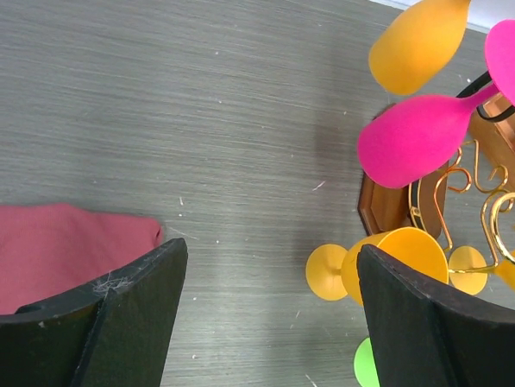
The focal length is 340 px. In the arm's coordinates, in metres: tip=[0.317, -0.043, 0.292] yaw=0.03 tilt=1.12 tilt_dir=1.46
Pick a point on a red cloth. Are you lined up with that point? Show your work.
Red cloth: at (56, 246)
Where the gripper would land if lowered straight down: (212, 269)
Gap right in the picture: about -0.165 m
Gap up in the picture: about 0.019 m
Picture right, in the arm's axes = (cos(yaw), sin(yaw)) = (cos(0.03), sin(0.03)) = (1.000, 0.030)
Picture up, in the arm's axes = (-sin(yaw), cos(yaw)) = (-0.030, 1.000)
Move = gap right * picture right + gap up * picture up = -0.165 * (1.000, 0.030) + 0.019 * (-0.030, 1.000) = (-0.166, 0.014) m
Target = tip + move = (0.317, -0.043) + (-0.166, 0.014) = (0.151, -0.029) m
Length of the move = sqrt((-0.166)^2 + 0.014^2) = 0.167 m
Lined up (within 0.02 m)? 0.167 >= 0.02, so no
